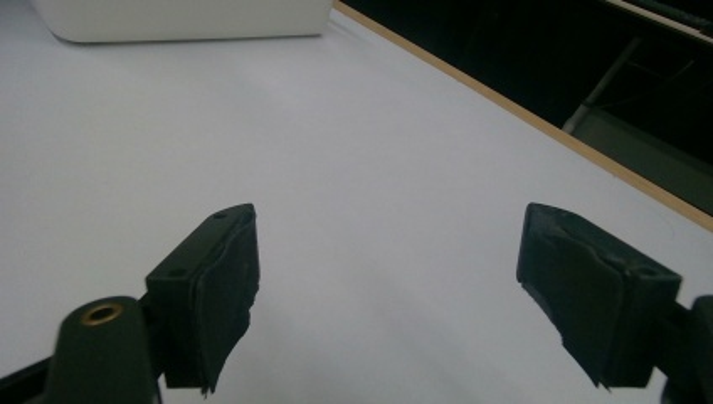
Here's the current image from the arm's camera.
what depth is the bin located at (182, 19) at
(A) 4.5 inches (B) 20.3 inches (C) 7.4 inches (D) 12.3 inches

(D)

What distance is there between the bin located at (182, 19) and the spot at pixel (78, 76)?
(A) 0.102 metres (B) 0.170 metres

(A)

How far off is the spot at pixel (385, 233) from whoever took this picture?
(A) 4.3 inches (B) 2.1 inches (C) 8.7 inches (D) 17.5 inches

(C)

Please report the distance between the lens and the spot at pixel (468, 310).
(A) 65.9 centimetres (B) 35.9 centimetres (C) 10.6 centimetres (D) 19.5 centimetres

(D)

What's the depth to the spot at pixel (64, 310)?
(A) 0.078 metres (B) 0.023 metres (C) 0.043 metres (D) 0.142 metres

(D)

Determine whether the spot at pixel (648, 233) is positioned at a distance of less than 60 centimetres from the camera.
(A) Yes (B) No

(A)

